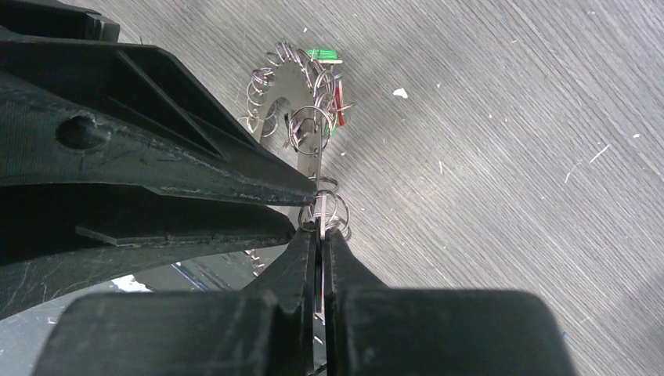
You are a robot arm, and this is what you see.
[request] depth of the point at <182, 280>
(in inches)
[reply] 12.7
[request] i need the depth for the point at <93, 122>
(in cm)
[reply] 7.3
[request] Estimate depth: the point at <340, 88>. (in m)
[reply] 0.247
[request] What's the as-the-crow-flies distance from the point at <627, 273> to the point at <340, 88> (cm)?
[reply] 27.8
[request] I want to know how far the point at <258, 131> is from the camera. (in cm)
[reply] 26.3
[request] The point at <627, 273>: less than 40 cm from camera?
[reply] yes
